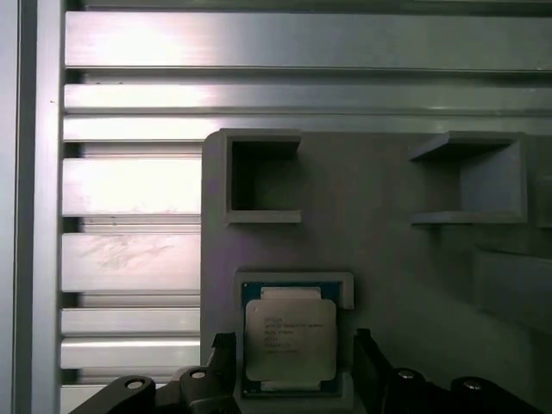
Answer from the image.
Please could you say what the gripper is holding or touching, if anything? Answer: The gripper's fingers are on either side of a computer processor, but it doesn't clearly appear to be gripping it.
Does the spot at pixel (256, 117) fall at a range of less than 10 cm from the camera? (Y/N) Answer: N
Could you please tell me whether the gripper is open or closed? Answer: The gripper is open, with its two fingers spread apart.
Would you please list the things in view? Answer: Computer processor, grey fixture, slotted metal surface, black gripper fingers
